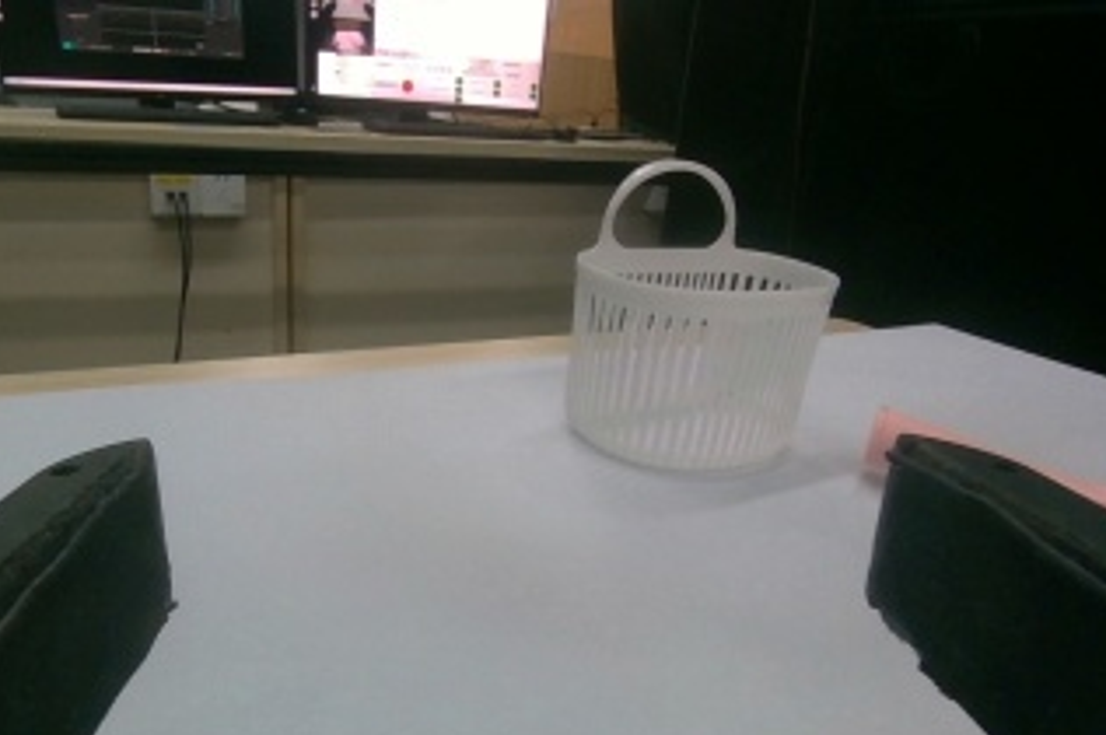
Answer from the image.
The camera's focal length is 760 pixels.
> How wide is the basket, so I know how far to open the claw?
11.8 cm
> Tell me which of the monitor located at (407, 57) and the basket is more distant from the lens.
the monitor
